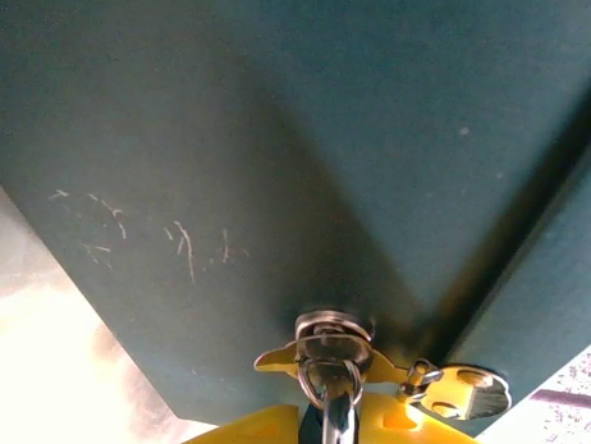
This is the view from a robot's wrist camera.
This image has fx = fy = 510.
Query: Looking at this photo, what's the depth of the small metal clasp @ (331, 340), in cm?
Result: ~7.5 centimeters
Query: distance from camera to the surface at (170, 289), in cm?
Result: ~8.9 centimeters
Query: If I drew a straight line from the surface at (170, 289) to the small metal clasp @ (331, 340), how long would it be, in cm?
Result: ~3.1 centimeters
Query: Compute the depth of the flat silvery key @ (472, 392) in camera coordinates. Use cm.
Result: ~8.4 centimeters
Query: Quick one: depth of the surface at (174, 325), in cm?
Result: ~10.0 centimeters
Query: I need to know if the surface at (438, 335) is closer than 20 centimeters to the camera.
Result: yes
